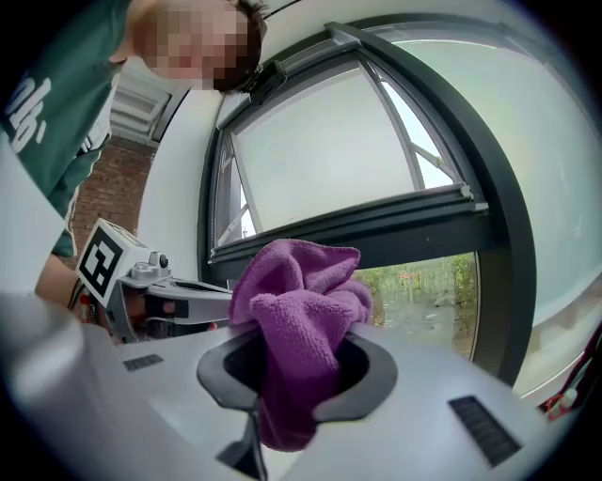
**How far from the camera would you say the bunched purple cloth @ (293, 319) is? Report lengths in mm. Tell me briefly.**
65 millimetres or so.

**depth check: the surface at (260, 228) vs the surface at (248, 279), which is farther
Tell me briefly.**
My answer is the surface at (260, 228).

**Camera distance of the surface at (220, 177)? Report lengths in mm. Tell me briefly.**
Around 601 millimetres.

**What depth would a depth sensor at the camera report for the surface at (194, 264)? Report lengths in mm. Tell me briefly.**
509 millimetres, roughly.

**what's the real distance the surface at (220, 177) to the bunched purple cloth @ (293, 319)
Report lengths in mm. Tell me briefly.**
I'd say 753 millimetres.

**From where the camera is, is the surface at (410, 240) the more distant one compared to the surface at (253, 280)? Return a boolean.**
true

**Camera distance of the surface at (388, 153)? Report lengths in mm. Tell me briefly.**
Looks like 431 millimetres.

